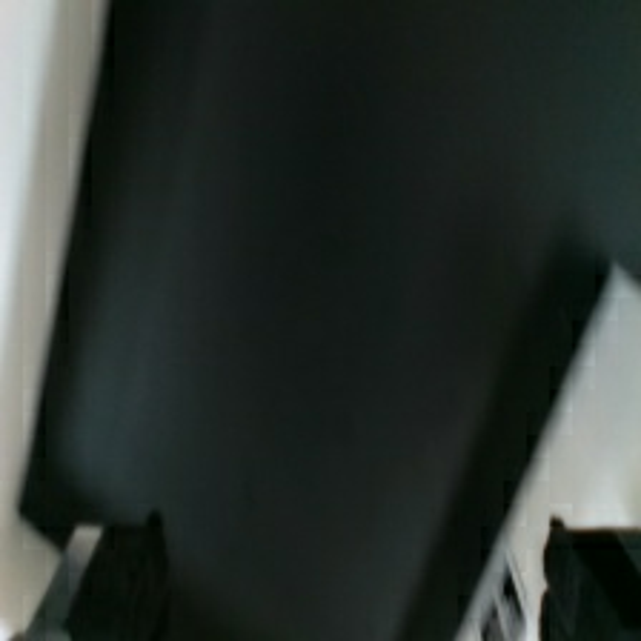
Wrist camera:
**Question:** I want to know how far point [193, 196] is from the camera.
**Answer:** 17.5 cm or so.

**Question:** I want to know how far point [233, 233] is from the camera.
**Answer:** 17.7 cm or so.

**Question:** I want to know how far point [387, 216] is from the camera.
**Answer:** 17.2 cm or so.

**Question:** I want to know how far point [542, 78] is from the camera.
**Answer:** 16.2 cm or so.

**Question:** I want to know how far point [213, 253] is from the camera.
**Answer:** 17.8 cm or so.

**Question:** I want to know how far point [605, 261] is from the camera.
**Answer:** 17.0 cm or so.

